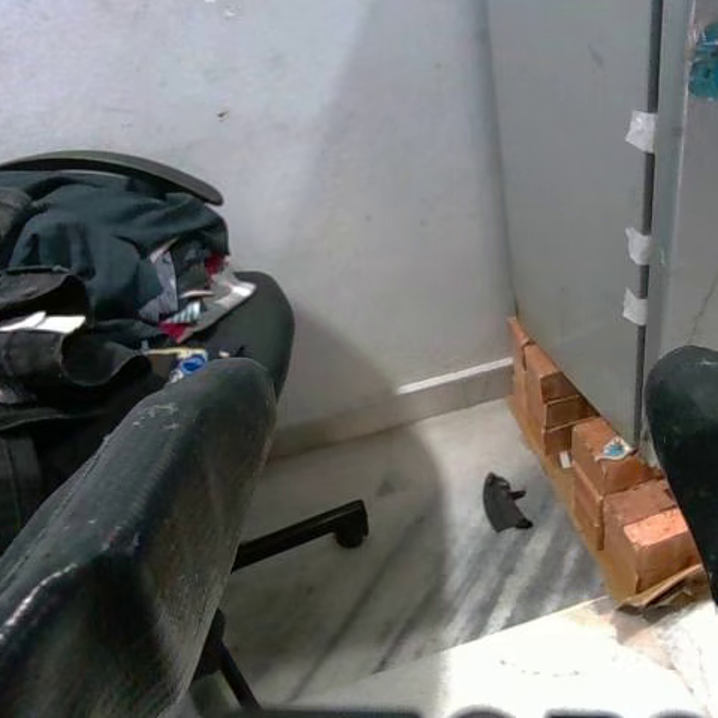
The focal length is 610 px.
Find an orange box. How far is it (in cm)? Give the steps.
Pixel: (611, 477)
Endpoints: (574, 425), (630, 486)
Size in the image = sqrt((630 - 574)^2 + (486 - 425)^2) = 83 px
Actual size ≈ 11.4 cm
Depth = focal length * actual size / size in the image = 610 * 11.4 / 83 = 83.8 cm
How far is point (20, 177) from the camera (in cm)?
70.2
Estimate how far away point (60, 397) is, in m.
0.49
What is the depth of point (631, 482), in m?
0.86
